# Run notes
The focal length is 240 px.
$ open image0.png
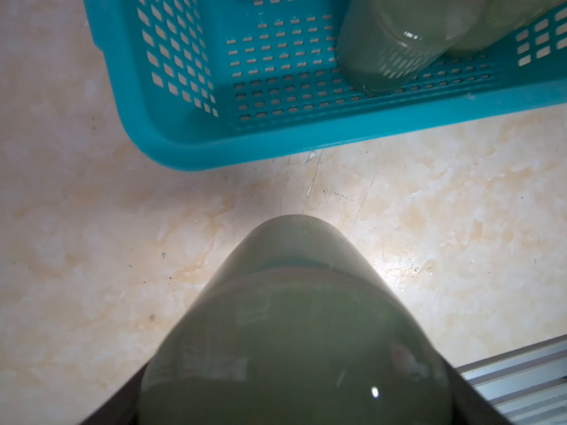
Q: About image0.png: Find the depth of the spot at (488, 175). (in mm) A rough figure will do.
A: 243
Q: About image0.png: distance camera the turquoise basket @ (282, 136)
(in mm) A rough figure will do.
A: 124
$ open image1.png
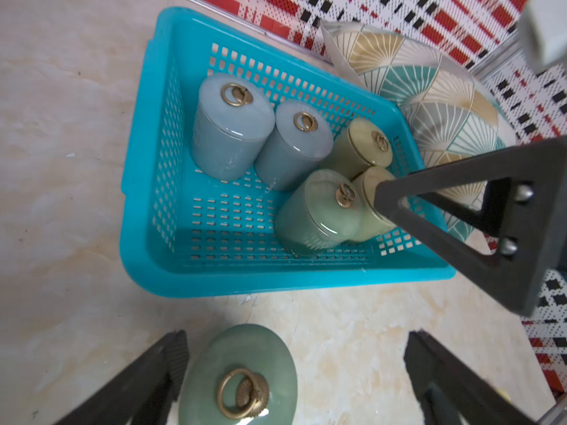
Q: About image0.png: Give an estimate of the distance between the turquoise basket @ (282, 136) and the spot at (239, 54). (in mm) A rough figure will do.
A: 142
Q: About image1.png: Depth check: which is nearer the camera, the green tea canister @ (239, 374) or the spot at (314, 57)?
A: green tea canister @ (239, 374)
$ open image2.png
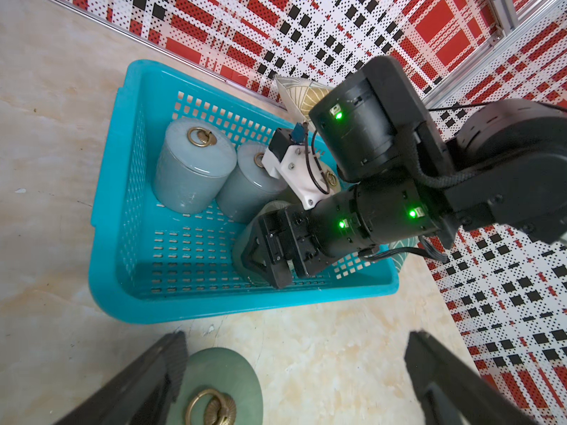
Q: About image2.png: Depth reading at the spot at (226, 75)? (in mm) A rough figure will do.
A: 580
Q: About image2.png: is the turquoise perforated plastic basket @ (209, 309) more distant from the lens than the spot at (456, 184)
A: Yes.
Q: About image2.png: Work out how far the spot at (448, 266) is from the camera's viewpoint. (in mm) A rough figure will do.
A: 686
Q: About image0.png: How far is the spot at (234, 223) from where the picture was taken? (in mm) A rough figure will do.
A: 234
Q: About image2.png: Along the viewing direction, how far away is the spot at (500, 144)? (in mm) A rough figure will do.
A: 131
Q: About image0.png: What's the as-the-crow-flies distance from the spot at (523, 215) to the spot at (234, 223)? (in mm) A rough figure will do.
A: 311
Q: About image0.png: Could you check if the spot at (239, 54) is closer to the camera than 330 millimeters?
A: Yes.
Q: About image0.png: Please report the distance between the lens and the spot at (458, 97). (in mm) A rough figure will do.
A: 128
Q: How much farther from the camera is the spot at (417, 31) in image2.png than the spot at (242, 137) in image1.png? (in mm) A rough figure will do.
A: 350
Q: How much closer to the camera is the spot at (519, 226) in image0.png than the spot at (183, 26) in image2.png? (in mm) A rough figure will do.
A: 235
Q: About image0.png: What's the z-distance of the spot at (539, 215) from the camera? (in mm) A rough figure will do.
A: 250
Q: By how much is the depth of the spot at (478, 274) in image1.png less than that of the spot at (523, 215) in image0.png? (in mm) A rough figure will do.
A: 145
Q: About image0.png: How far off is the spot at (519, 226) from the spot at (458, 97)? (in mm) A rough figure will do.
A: 215
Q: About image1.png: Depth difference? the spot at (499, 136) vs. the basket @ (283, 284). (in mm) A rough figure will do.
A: 190
